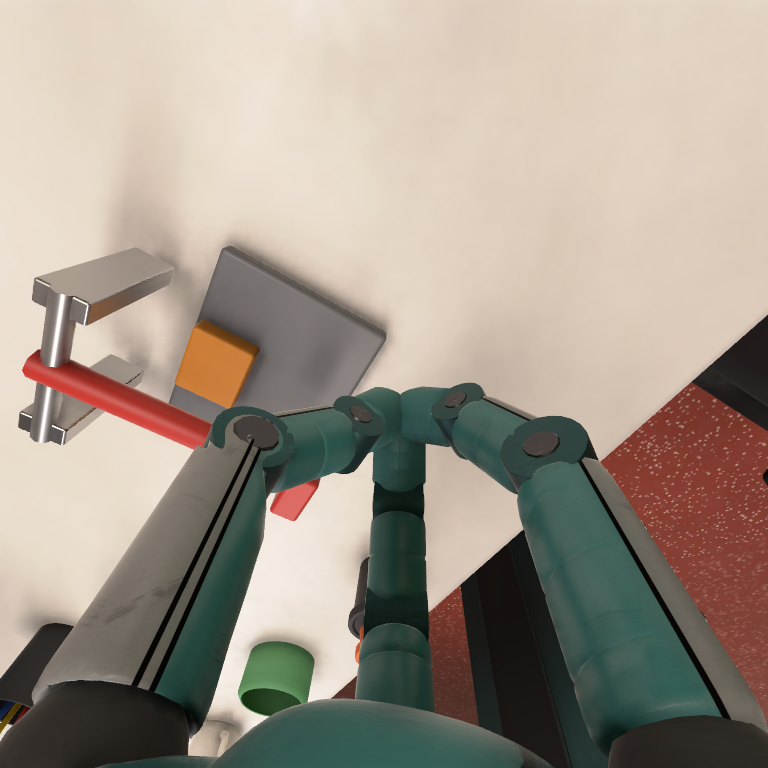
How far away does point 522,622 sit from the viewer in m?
0.661

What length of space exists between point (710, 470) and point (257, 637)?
1.509 metres

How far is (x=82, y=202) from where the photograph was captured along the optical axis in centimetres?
28.7

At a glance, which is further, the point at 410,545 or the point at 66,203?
the point at 66,203

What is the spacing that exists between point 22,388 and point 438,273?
40.6 centimetres

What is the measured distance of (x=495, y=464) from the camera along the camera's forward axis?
9.1 centimetres

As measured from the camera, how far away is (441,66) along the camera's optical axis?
0.239 meters

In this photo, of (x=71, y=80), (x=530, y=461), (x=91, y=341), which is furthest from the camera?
(x=91, y=341)

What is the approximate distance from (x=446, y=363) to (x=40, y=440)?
0.979ft

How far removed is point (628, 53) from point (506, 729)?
81.4cm

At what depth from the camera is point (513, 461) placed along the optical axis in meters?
0.082

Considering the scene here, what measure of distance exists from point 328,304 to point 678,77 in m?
0.263

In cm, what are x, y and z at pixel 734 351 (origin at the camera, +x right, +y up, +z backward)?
(40.9, 3.8, -45.2)

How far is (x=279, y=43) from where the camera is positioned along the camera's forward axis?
23.7cm

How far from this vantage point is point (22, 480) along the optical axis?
1.423 ft

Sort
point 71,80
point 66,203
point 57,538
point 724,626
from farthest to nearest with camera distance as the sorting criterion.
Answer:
1. point 724,626
2. point 57,538
3. point 66,203
4. point 71,80

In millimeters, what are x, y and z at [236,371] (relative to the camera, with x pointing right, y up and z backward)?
(-118, 10, -310)

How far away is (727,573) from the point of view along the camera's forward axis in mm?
1578

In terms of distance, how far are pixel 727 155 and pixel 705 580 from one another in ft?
6.546

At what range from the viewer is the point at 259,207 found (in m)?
0.283

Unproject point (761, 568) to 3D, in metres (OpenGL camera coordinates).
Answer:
(1.513, -0.739, -1.554)

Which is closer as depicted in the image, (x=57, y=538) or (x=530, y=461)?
(x=530, y=461)
